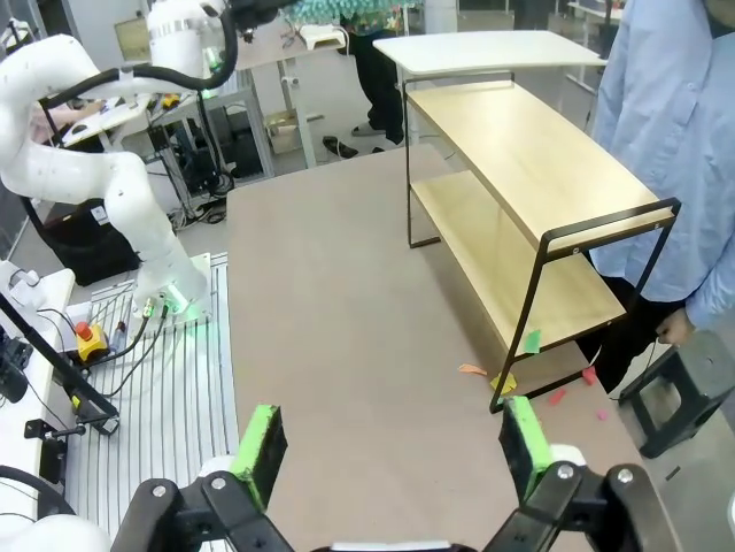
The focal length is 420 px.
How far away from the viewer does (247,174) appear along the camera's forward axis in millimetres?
2566

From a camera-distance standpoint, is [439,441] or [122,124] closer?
[439,441]

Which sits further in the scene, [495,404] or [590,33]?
[590,33]

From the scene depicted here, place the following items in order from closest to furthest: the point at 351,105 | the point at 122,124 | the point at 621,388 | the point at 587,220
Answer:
1. the point at 587,220
2. the point at 621,388
3. the point at 122,124
4. the point at 351,105

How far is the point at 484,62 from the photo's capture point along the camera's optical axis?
65.78 inches

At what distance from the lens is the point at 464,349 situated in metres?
0.692

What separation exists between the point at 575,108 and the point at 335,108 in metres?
2.191

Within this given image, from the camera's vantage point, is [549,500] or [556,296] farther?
[556,296]

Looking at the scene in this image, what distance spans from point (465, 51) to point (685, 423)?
1.887 metres

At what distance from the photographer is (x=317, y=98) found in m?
3.530

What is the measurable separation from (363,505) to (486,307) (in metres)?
0.330

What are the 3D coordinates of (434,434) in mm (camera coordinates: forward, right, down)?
(596, 103, 228)

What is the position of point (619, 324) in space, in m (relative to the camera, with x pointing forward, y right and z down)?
(0.854, 0.602, 0.096)

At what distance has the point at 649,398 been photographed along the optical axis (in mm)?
1348

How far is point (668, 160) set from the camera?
0.566m

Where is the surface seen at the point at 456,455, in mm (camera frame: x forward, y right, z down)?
(568, 133, 254)

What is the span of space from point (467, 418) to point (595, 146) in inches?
17.36

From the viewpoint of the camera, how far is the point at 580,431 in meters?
0.563

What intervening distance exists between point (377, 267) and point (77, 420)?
2.370ft

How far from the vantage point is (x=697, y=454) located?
44.30 inches

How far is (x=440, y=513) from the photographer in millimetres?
514

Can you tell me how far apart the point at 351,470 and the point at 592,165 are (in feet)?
1.758

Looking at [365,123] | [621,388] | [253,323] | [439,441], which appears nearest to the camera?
[439,441]
